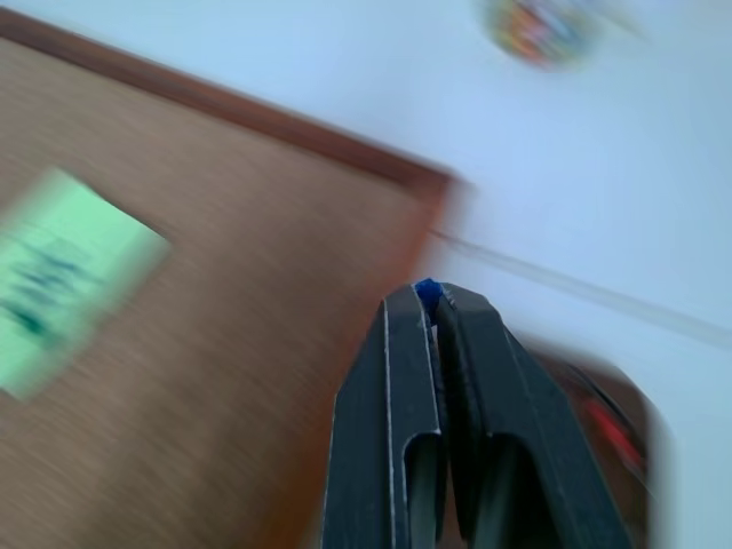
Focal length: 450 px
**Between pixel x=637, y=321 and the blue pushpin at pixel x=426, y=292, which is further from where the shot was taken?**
pixel x=637, y=321

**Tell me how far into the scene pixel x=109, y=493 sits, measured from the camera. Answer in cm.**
13.7 centimeters

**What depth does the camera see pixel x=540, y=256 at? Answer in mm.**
202 millimeters

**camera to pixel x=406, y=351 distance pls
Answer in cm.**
7.0 centimeters

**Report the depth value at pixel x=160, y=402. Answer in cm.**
15.1 centimeters

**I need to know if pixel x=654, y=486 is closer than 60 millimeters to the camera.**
no

